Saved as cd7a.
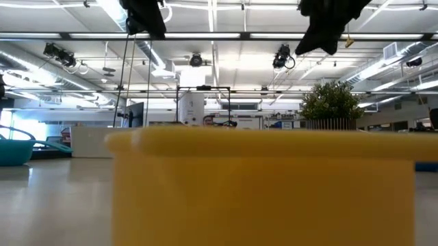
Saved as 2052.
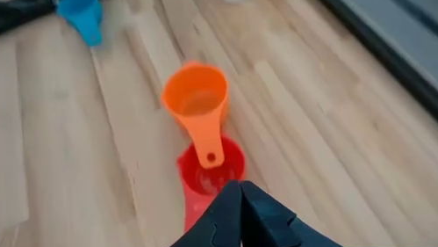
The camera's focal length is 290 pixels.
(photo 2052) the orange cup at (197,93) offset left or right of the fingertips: 34 mm to the left.
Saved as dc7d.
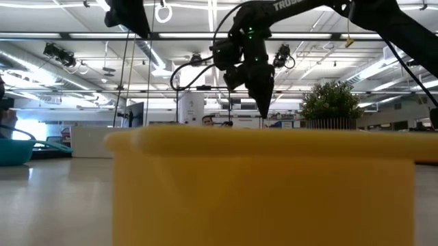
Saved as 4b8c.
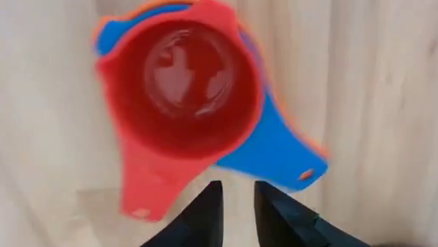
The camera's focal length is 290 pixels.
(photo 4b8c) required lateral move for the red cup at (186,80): Left.
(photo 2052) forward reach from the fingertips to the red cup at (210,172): 202 mm.
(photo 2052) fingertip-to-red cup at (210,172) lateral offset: 16 mm to the left.
